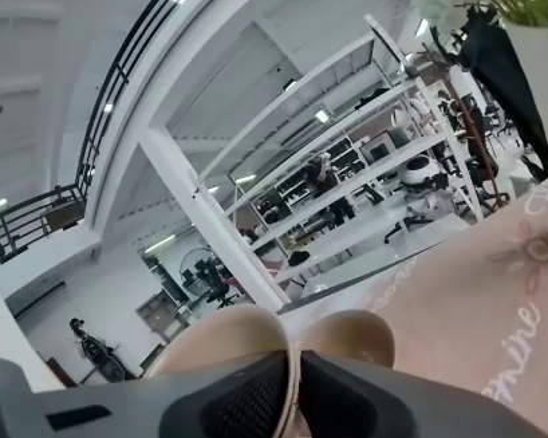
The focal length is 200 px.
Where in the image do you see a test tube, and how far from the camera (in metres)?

This photo doesn't show any test tube.

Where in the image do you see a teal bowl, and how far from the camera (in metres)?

I'd need a view that shows the teal bowl, and this one doesn't.

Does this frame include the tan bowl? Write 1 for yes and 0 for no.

1

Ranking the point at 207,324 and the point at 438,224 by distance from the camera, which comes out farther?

I think the point at 438,224.

